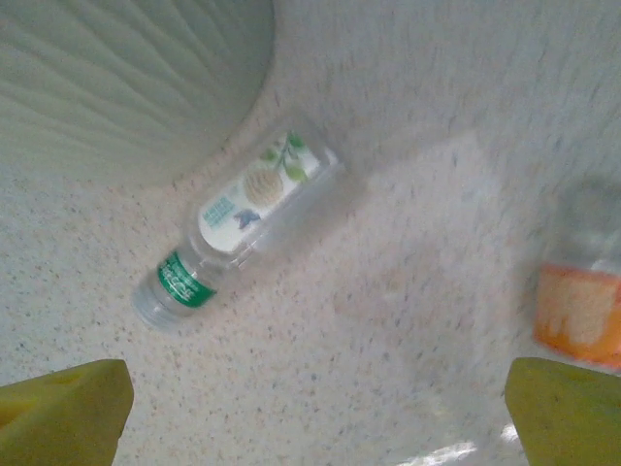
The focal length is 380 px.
I'd like the distance from the camera to the spot at x=163, y=122. Measure in centimeters.
About 21.5 cm.

I'd like the distance from the camera to the spot at x=186, y=323. Measure in centimeters.
About 28.0 cm.

I'd like the distance from the camera to the orange-labelled bottle at pixel x=581, y=305. Measure in centimeters.
About 17.2 cm.

I'd like the distance from the camera to the bin at pixel x=127, y=79. Measure in centimeters.
About 17.3 cm.

I'd like the distance from the camera to the spot at x=600, y=362. Measure in centimeters.
About 16.8 cm.

I'd like the distance from the camera to the green-and-white label at pixel x=243, y=218. Measure in centimeters.
About 20.8 cm.

